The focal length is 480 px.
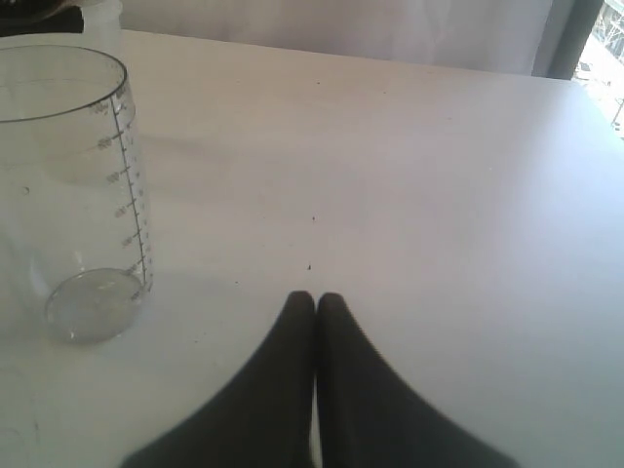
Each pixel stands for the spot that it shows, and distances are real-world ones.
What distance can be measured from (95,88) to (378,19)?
463 millimetres

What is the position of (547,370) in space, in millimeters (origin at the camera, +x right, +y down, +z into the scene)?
(115, 77, 236)

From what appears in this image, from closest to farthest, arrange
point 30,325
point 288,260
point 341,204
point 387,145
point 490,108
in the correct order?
point 30,325
point 288,260
point 341,204
point 387,145
point 490,108

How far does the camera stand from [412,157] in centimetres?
40.4

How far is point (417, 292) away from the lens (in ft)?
0.899

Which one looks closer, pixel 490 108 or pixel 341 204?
pixel 341 204

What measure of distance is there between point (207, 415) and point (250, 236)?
9.40 inches

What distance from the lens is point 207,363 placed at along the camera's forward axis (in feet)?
0.741

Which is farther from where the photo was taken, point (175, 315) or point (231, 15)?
point (231, 15)

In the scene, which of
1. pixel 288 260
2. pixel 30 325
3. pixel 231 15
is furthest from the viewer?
pixel 231 15

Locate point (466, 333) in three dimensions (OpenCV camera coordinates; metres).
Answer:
(0.081, 0.063, 0.252)

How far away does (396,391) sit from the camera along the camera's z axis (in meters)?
0.074

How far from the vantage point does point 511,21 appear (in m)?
0.596

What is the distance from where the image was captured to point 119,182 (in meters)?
0.210

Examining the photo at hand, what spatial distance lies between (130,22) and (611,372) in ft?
2.173

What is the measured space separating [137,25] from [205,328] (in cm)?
55.0

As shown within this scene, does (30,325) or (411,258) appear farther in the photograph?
(411,258)

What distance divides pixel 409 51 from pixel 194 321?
499 mm

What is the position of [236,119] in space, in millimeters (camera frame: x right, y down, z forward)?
(-68, -86, 440)

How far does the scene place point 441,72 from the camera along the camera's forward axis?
575 millimetres

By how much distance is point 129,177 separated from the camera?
21.3 cm

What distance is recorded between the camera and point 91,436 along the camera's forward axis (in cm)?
19.5

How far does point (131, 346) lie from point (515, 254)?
9.14 inches
